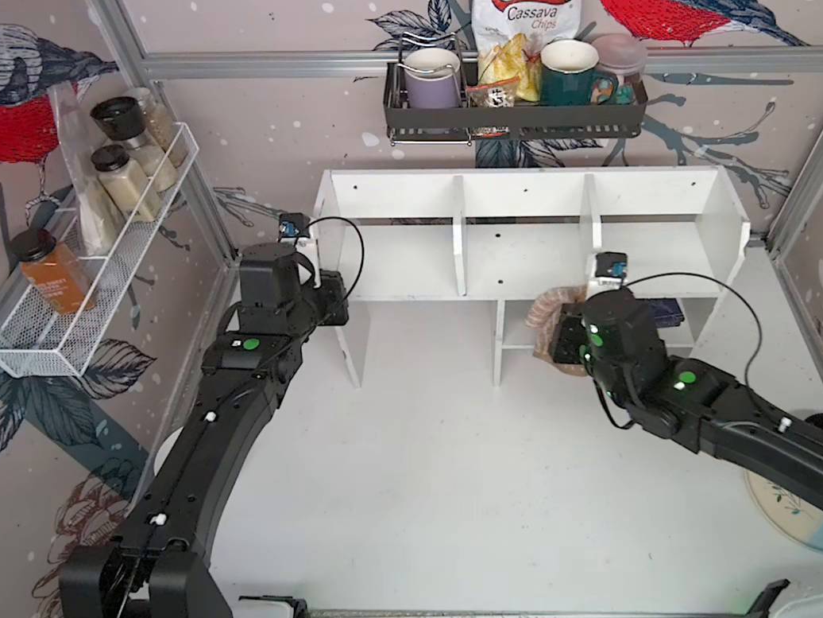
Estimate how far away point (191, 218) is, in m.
1.151
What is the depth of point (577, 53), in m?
0.861
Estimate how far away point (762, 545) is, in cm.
85.3
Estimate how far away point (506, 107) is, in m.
0.862
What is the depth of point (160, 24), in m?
0.927
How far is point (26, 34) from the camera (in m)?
0.737
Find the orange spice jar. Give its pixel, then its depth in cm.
(59, 276), 67.4 cm
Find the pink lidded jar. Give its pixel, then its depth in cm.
(623, 55), 86.0 cm
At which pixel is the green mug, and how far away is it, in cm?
(569, 72), 81.5 cm
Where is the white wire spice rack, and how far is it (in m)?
(48, 335), 0.701 m
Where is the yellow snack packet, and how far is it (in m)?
(510, 70), 0.862 m
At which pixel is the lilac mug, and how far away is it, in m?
(433, 73), 0.805 m
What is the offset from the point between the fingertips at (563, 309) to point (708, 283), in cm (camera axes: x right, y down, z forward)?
15.9, -3.5, -10.6
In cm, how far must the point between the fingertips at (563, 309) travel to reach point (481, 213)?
19.8
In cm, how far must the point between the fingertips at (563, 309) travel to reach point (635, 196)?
21.4
